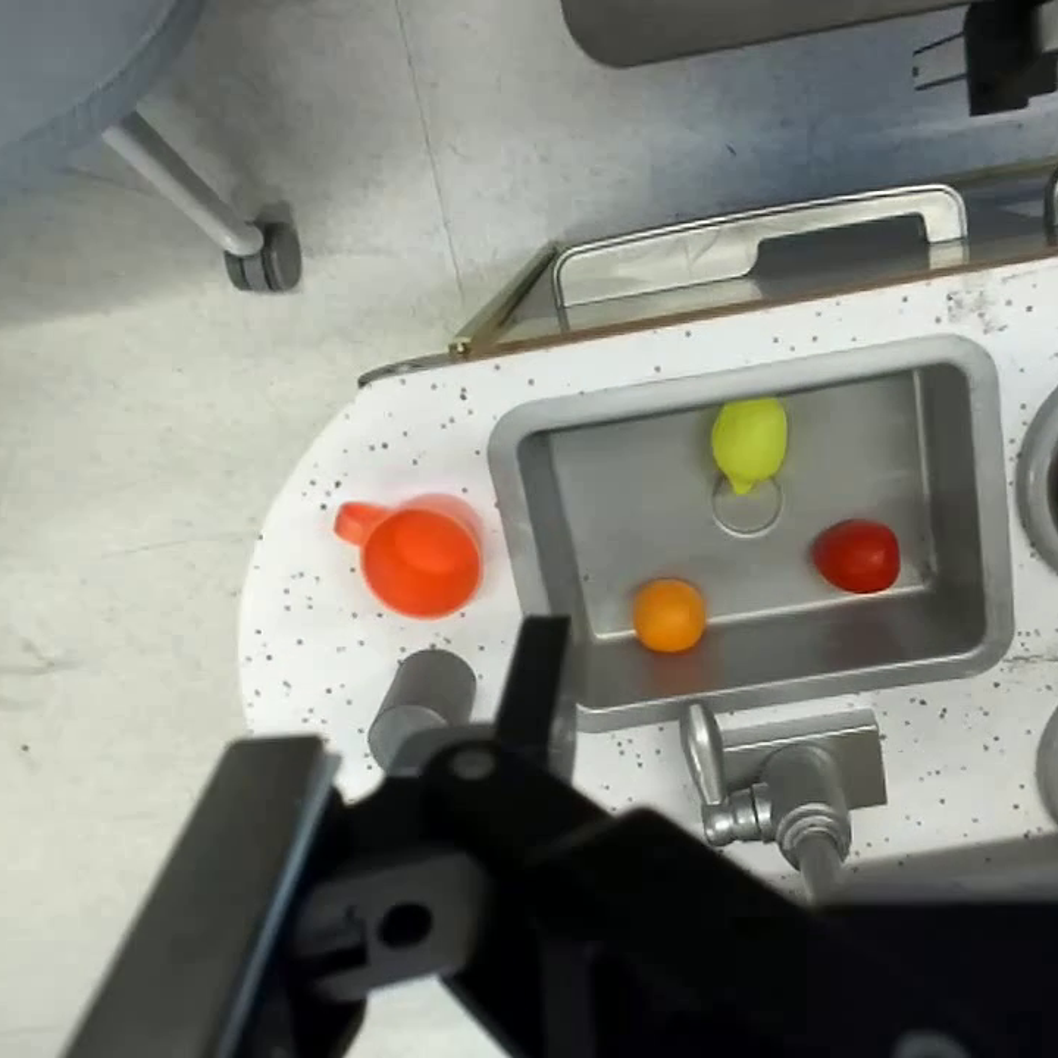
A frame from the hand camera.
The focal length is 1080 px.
- the orange cup located at (418,538) aperture needed (cm): 5.4
- the lemon located at (751,423) camera distance (cm): 55.8
